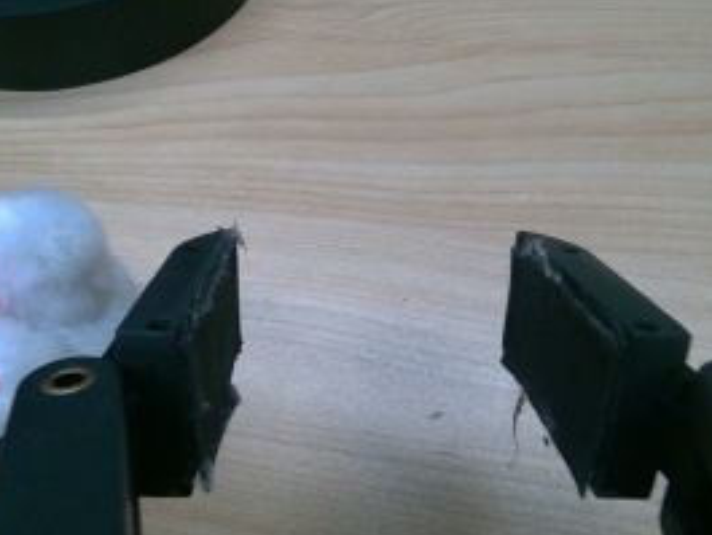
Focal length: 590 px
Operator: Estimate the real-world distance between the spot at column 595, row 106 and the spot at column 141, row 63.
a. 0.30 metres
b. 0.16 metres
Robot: b. 0.16 metres
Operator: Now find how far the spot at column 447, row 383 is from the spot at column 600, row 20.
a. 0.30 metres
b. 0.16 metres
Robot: b. 0.16 metres
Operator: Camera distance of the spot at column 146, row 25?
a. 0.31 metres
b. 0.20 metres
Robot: b. 0.20 metres
